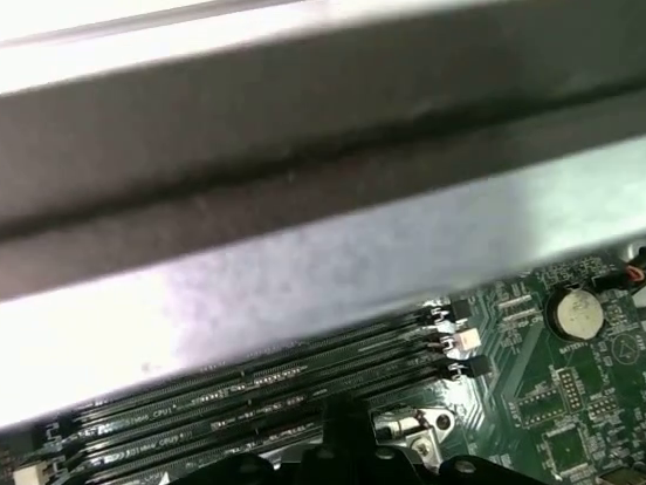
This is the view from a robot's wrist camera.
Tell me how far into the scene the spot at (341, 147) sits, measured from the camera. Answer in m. I'd estimate 0.029 metres.
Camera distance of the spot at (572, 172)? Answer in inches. Approximately 1.3 inches.
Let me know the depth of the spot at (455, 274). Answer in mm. 30 millimetres, roughly.
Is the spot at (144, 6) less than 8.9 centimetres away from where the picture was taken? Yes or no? No
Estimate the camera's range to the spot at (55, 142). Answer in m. That's 0.025 metres.
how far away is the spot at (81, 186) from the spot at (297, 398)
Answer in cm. Estimated: 15.7 centimetres.
